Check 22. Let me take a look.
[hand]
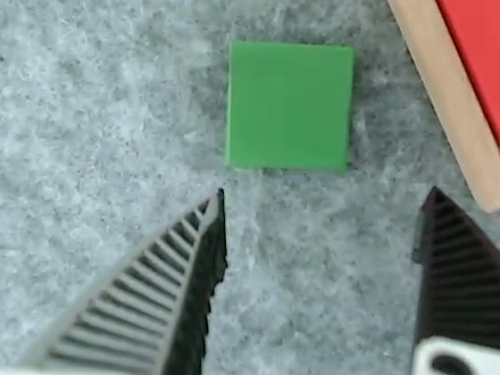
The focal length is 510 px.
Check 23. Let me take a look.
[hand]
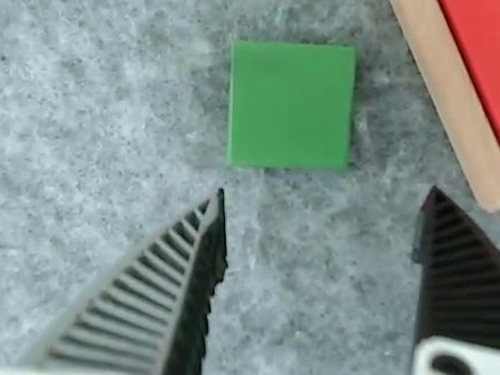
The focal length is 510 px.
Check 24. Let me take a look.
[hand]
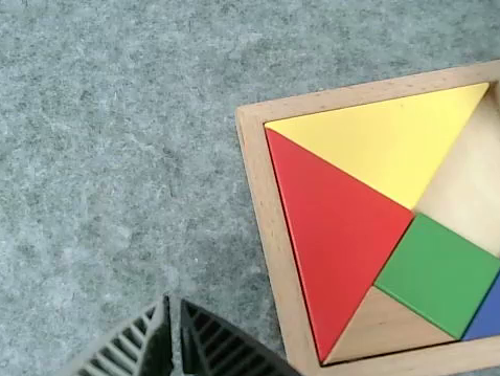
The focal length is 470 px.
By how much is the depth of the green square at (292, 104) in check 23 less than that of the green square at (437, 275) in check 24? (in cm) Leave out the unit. 3.3
